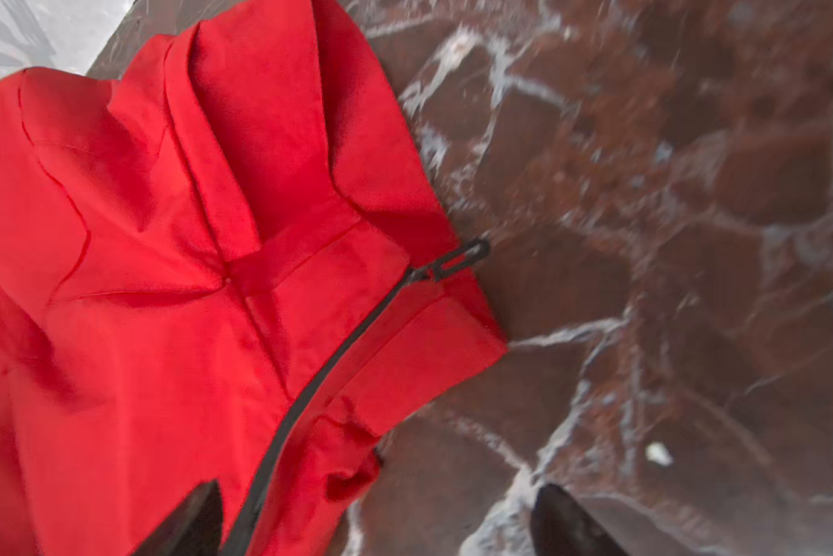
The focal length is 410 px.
Q: Would a move to the left bring the gripper in line with the zipper slider? Write 1 for yes and 0 for no.
A: 0
Q: what's the forward distance to the zipper slider from the fingertips along the gripper's pointing direction
A: 11.5 cm.
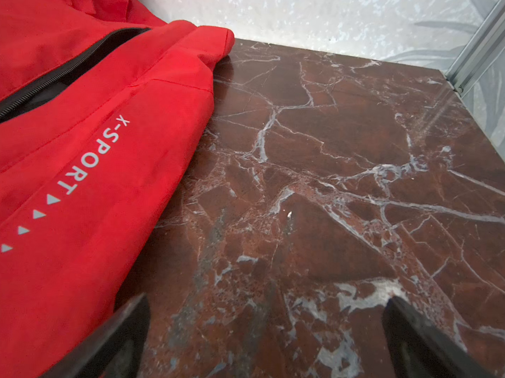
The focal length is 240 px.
Q: Would a move to the left bring the gripper in line with the black pocket zipper? Write 1 for yes and 0 for no.
A: 1
Q: what's the forward distance to the black pocket zipper from the fingertips along the gripper's pointing direction
A: 13.7 cm.
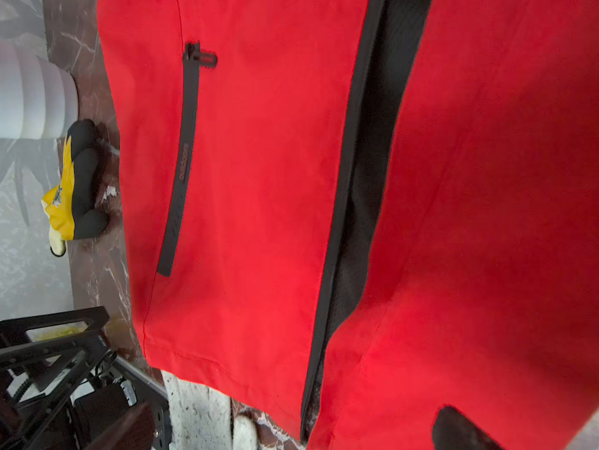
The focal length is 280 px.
Q: Would a move to the left bring the gripper in line with the zipper slider? Write 1 for yes and 0 for no.
A: 1
Q: what's the forward distance to the zipper slider from the fingertips along the gripper's pointing direction
A: 18.4 cm.
